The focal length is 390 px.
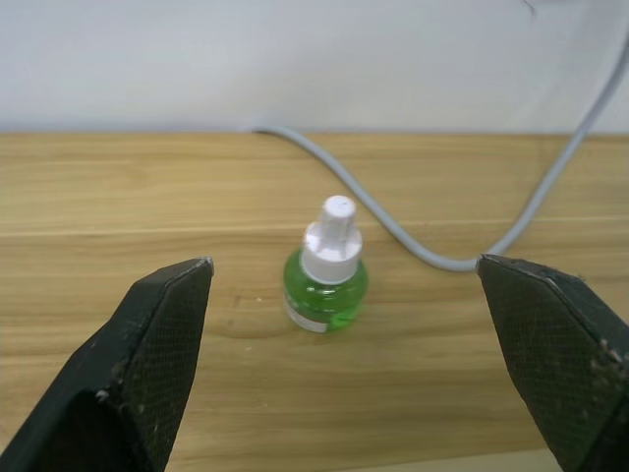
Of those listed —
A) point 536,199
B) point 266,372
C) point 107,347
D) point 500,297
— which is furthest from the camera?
point 536,199

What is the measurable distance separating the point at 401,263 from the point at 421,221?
0.041 metres

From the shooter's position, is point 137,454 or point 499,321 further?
point 499,321

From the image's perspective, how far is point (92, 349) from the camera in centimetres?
6.0

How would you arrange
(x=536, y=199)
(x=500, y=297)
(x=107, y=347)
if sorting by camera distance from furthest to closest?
(x=536, y=199) > (x=500, y=297) > (x=107, y=347)

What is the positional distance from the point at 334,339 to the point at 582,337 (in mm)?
143

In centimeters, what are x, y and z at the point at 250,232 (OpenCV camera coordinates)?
(-4.0, -0.2, 24.3)

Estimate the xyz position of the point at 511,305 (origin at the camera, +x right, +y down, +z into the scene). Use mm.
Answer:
(44, 16, 85)

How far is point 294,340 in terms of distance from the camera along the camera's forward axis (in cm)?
19.6

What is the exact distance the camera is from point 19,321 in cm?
19.7

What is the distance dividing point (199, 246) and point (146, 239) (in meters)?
0.032

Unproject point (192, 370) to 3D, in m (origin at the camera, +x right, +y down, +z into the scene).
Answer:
(-0.026, 0.028, 0.081)

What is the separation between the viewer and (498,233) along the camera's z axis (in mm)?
256

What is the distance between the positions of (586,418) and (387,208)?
0.207m

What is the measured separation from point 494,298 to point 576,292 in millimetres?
24

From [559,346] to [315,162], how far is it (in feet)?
0.777

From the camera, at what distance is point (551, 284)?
7.2 cm

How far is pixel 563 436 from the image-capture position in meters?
0.068

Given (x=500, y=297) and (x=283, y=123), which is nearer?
(x=500, y=297)

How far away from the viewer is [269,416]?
0.574 ft

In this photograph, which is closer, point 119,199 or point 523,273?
point 523,273

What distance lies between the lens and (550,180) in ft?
0.947

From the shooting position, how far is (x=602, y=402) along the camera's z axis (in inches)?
2.35
